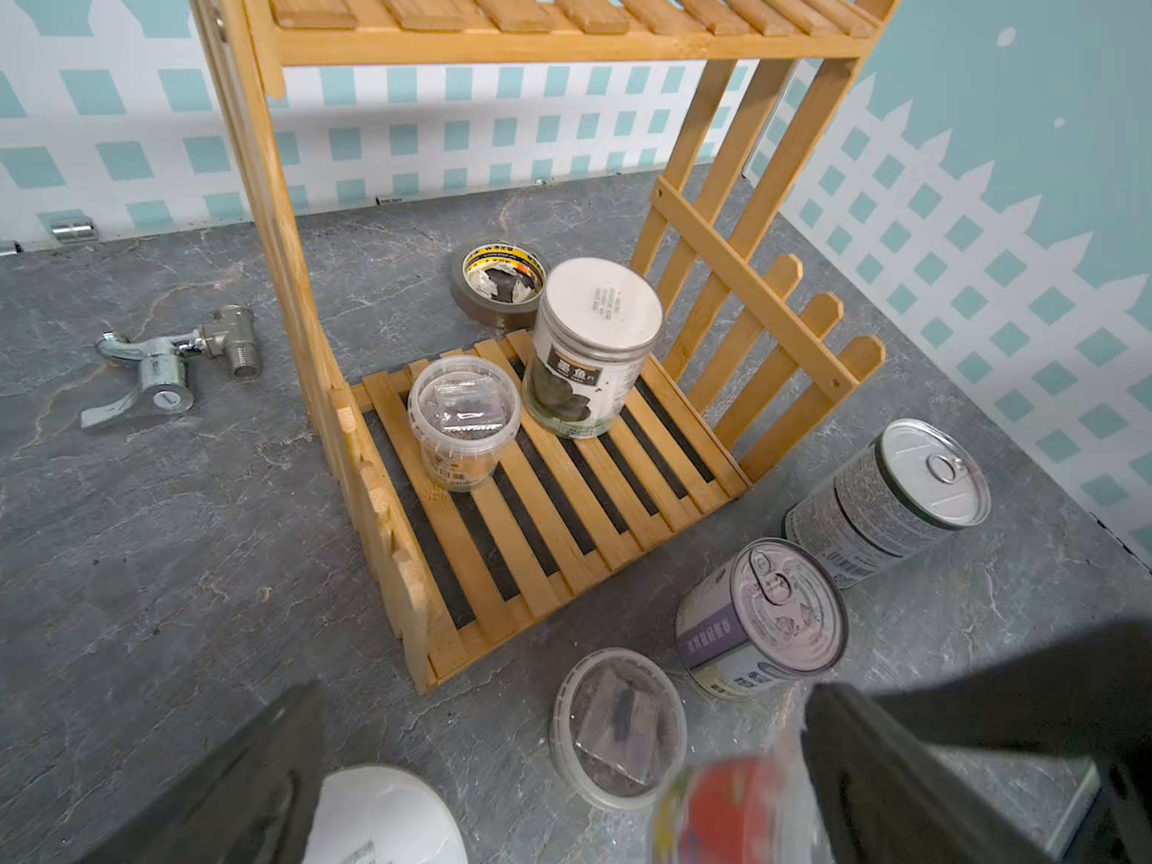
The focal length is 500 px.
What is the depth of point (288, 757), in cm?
8.5
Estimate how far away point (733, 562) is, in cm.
29.9
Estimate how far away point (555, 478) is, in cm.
37.7
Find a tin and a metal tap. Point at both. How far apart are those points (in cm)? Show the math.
Tin: pixel (759, 625), depth ~ 28.2 cm
Metal tap: pixel (158, 355), depth ~ 34.6 cm
Offset in the image plane ~ 42.0 cm
Depth offset = 34.6 - 28.2 = 6.4 cm
Straight-line distance = sqrt(offset in the image plane**2 + depth offset**2) = sqrt(42.0**2 + 6.4**2) = 42.5 cm
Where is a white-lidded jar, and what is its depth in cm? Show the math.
Pixel: (600, 311)
Edge pixels: (532, 335), (643, 363)
Size in pixels = sqrt((643 - 532)**2 + (363 - 335)**2) = 114 px
Actual size ~ 7.6 cm
Depth = focal length * actual size / size in pixels = 500 * 7.6 / 114 = 33.3 cm
